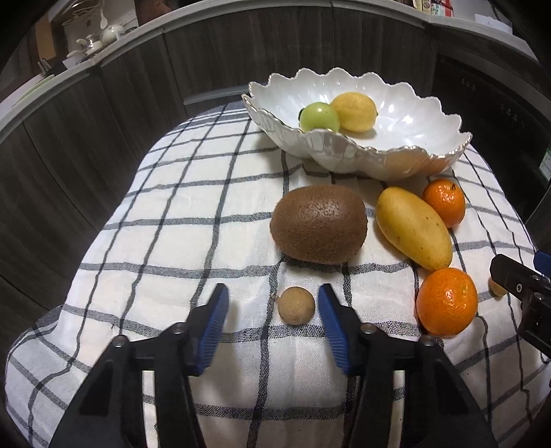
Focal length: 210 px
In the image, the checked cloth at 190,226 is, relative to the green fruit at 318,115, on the left.
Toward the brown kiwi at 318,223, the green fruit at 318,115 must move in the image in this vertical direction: down.
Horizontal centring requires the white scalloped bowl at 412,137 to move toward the left.
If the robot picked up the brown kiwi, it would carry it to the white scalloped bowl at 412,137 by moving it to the right in the frame.
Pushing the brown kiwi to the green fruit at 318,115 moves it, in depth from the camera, farther
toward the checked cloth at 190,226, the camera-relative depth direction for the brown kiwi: farther
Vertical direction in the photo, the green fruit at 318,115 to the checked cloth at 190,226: down.
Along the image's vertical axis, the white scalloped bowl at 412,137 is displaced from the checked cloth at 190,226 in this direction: up.
